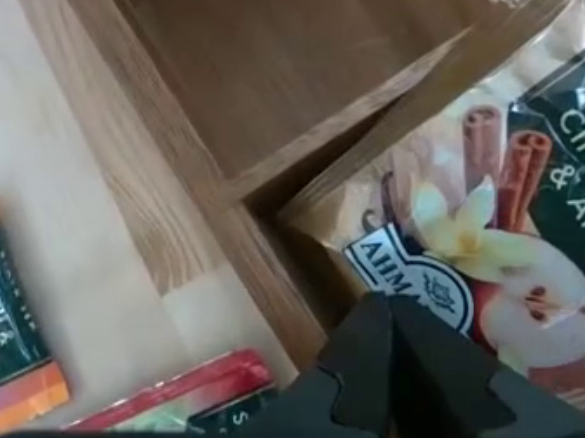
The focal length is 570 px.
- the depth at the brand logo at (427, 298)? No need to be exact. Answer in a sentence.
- It's about 10 cm away.
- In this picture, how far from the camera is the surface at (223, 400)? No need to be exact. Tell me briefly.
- Approximately 15 cm.
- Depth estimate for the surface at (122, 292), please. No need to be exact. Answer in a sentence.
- Its depth is about 16 cm.
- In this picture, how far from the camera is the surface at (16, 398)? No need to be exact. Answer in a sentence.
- I'd estimate 16 cm.
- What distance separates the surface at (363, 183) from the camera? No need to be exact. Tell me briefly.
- 10 cm or so.
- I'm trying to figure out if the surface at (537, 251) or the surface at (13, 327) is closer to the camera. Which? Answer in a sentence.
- The surface at (537, 251) is closer.
